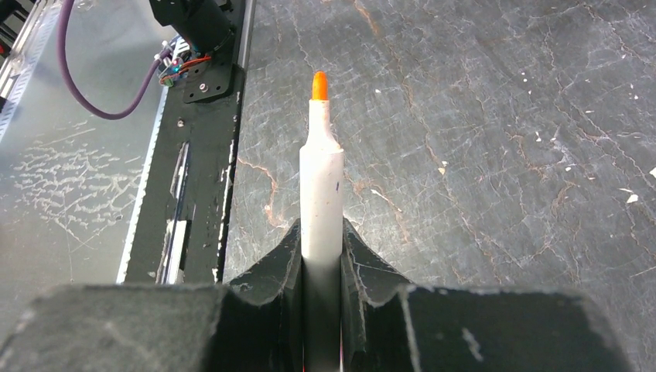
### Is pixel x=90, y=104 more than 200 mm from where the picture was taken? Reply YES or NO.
YES.

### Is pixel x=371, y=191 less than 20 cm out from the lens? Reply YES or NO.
NO.

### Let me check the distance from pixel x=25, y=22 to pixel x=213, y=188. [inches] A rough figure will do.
29 in.

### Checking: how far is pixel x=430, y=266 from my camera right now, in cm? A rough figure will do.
26 cm.

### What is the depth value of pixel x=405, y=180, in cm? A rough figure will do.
29 cm.

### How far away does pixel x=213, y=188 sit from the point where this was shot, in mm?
361 mm.

